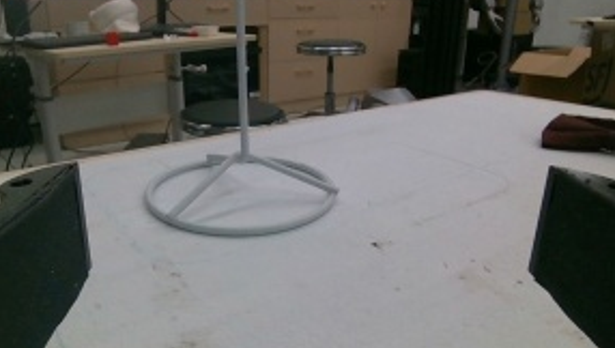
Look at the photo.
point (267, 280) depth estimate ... 0.239 meters.
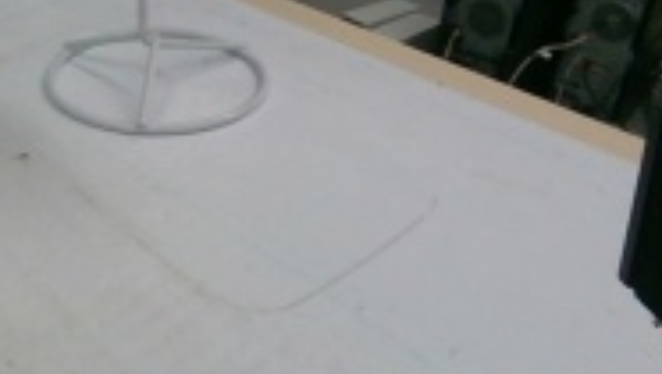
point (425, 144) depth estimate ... 0.441 meters.
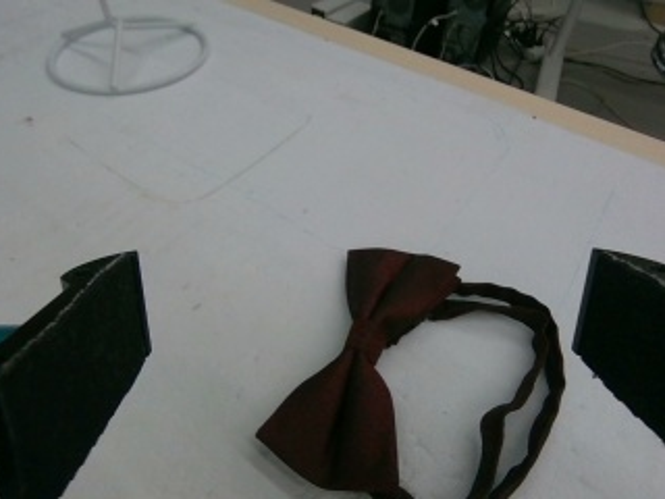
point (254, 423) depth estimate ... 0.190 meters.
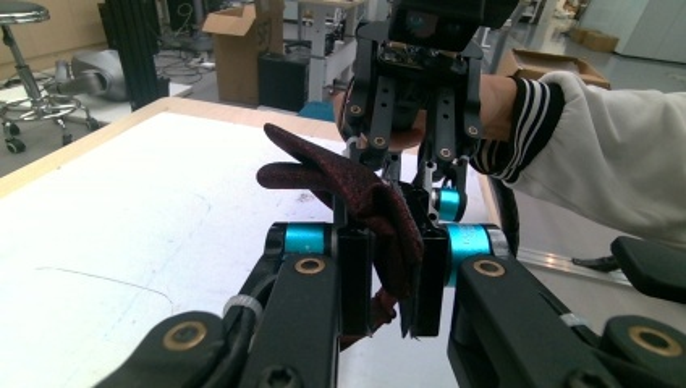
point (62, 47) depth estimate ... 2.466 meters.
